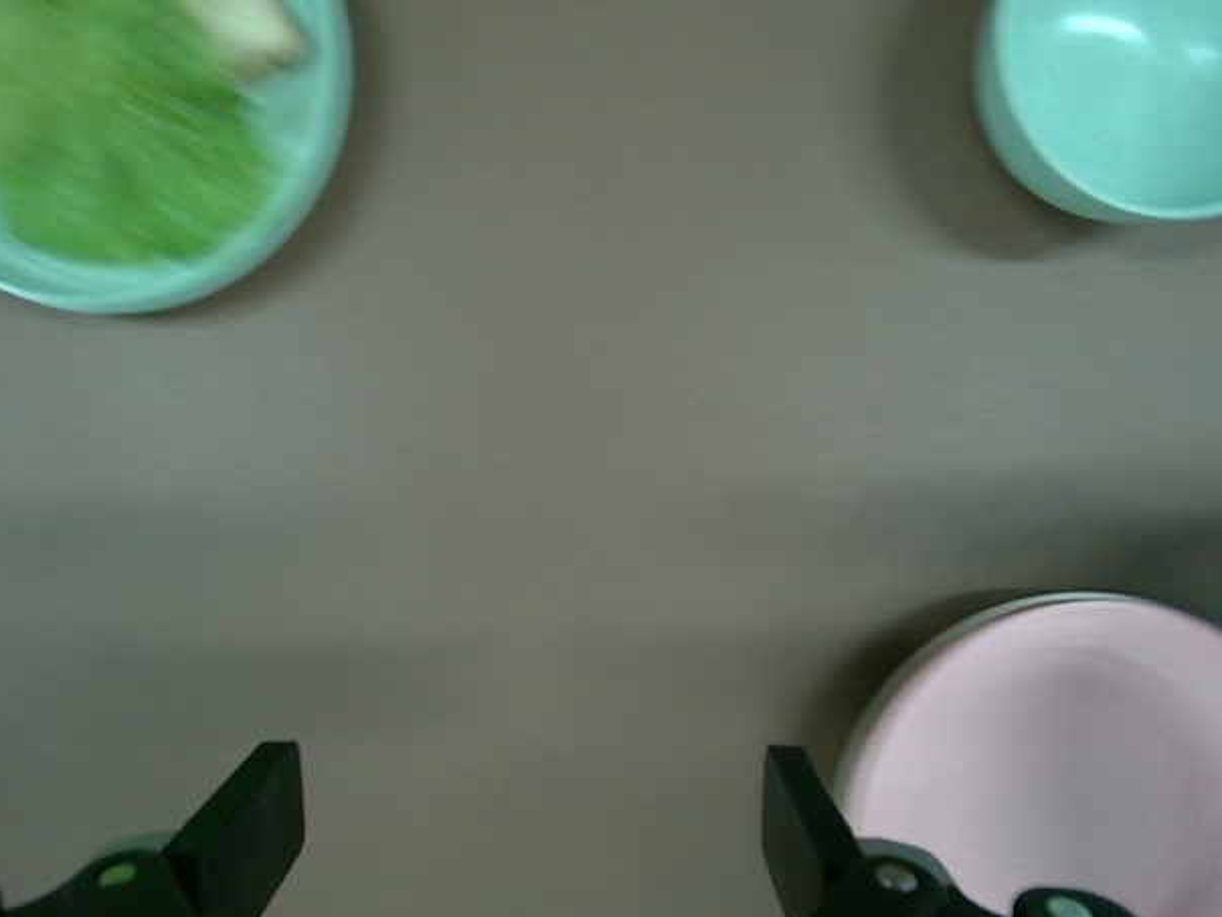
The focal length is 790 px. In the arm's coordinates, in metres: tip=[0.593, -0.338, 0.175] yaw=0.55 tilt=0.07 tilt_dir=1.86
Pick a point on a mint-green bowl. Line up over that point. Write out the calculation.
Mint-green bowl: pixel (1111, 102)
Spot straight below the gripper: (551, 628)
Error right in the picture ~ 0.241 m
Error up in the picture ~ 0.222 m
Picture right, in the arm's axes = (cos(yaw), sin(yaw)) = (cos(0.55), sin(0.55)) = (0.853, 0.523)
Picture up, in the arm's axes = (-sin(yaw), cos(yaw)) = (-0.523, 0.853)
Move = error right * picture right + error up * picture up = 0.241 * (0.853, 0.523) + 0.222 * (-0.523, 0.853) = (0.089, 0.315) m
New position = tip + move = (0.593, -0.338) + (0.089, 0.315) = (0.682, -0.023) m
Length of the move = sqrt(0.089**2 + 0.315**2) = 0.327 m
Lined up before the move (within 0.02 m)? 0.327 >= 0.02, so no
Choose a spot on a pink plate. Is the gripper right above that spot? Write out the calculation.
Pink plate: pixel (1061, 770)
Spot straight below the gripper: (551, 628)
Error right in the picture ~ 0.221 m
Error up in the picture ~ -0.064 m
Picture right, in the arm's axes = (cos(yaw), sin(yaw)) = (cos(0.55), sin(0.55)) = (0.853, 0.523)
Picture up, in the arm's axes = (-sin(yaw), cos(yaw)) = (-0.523, 0.853)
Move = error right * picture right + error up * picture up = 0.221 * (0.853, 0.523) + (-0.064) * (-0.523, 0.853) = (0.222, 0.061) m
New position = tip + move = (0.593, -0.338) + (0.222, 0.061) = (0.815, -0.277) m
Length of the move = sqrt(0.222**2 + 0.061**2) = 0.230 m
Lined up (within 0.02 m)? 0.230 >= 0.02, so no
